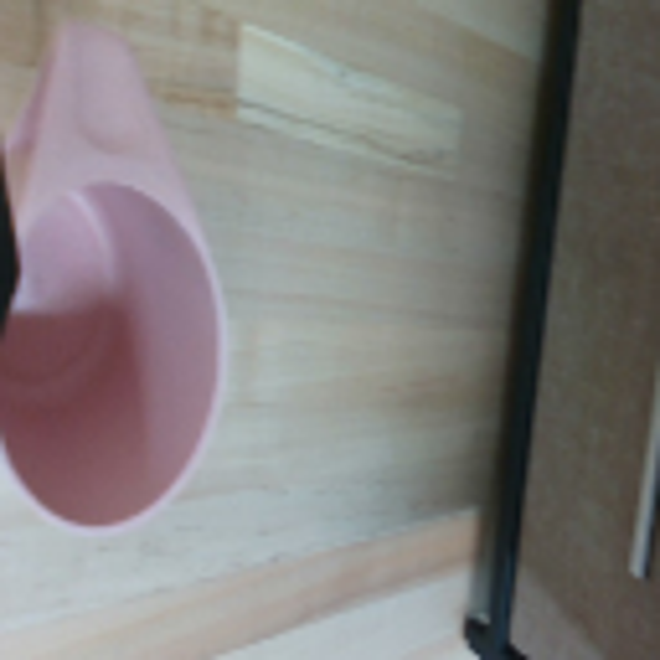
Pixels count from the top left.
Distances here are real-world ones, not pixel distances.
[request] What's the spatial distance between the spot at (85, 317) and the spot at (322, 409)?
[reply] About 15.1 centimeters.
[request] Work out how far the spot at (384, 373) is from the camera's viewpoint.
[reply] About 42.2 centimeters.
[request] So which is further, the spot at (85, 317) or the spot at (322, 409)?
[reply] The spot at (322, 409).
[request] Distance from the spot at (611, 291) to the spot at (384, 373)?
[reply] About 16.4 centimeters.
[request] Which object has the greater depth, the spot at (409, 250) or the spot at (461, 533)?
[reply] The spot at (461, 533).
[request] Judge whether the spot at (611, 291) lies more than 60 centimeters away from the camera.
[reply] No.
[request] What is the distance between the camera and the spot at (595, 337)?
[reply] About 45.1 centimeters.
